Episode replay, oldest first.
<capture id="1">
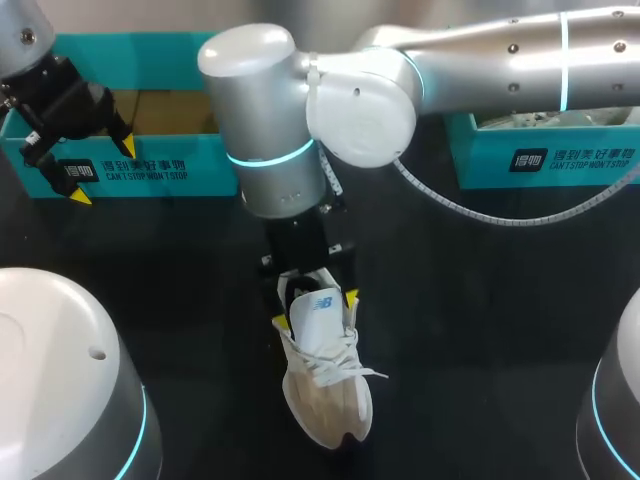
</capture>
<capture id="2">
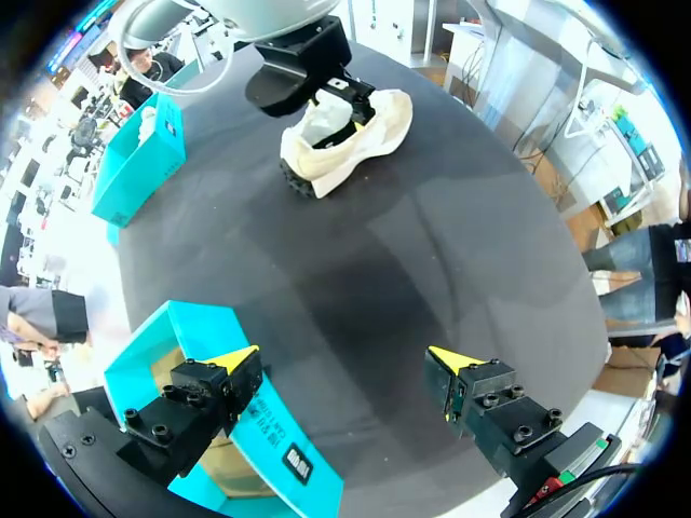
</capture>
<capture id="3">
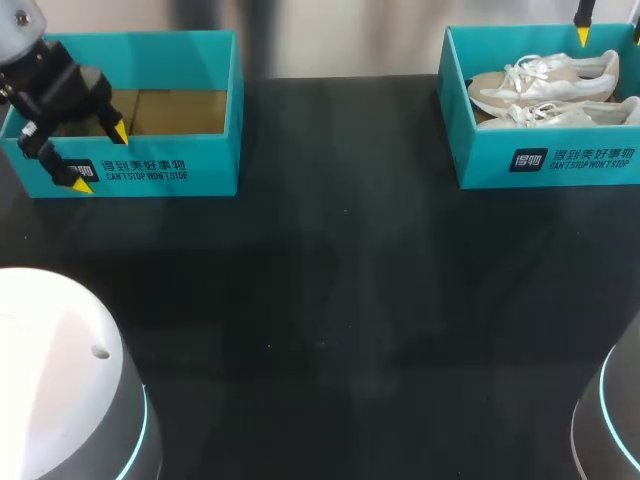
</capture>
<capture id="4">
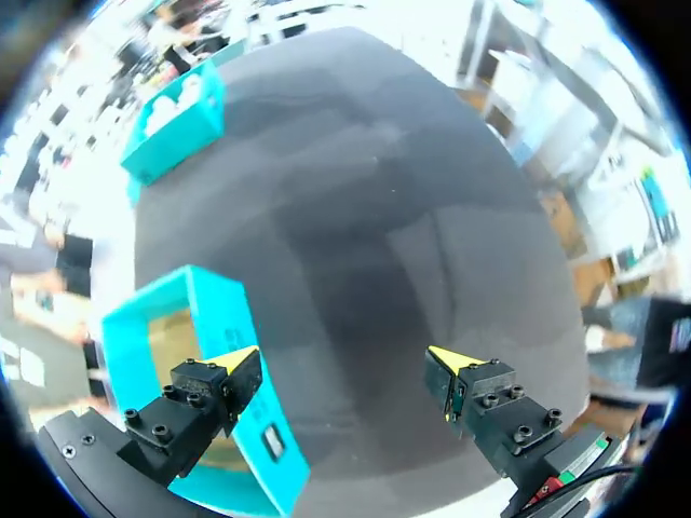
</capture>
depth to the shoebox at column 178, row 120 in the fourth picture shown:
13.7 inches.
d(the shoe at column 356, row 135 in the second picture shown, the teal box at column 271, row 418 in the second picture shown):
16.6 inches.
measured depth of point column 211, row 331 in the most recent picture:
9.2 inches.
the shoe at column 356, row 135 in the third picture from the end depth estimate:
11.9 inches.
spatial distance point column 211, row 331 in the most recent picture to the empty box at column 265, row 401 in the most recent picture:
5.4 inches.
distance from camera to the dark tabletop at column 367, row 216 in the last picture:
15.0 inches.
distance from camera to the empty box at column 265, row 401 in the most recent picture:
11.0 inches.
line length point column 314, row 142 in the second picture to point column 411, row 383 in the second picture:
16.0 inches.
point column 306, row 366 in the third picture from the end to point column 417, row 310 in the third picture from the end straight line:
7.2 inches.
